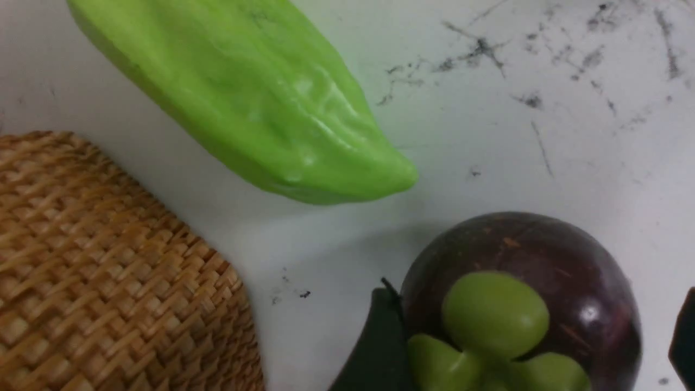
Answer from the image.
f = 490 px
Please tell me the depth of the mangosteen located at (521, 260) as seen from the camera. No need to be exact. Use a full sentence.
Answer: The depth at the mangosteen located at (521, 260) is 99 millimetres.
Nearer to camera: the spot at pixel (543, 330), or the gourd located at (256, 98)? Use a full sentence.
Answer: When the spot at pixel (543, 330) and the gourd located at (256, 98) are compared by distance to the camera, the closer is the spot at pixel (543, 330).
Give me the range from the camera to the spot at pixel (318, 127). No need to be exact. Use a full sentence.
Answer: Measured from the camera, the spot at pixel (318, 127) is 132 millimetres away.
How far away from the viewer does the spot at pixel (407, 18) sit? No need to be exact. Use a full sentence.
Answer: The spot at pixel (407, 18) has a depth from the camera of 159 millimetres.
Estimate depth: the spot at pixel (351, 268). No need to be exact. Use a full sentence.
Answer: From the lens, the spot at pixel (351, 268) is about 177 millimetres away.
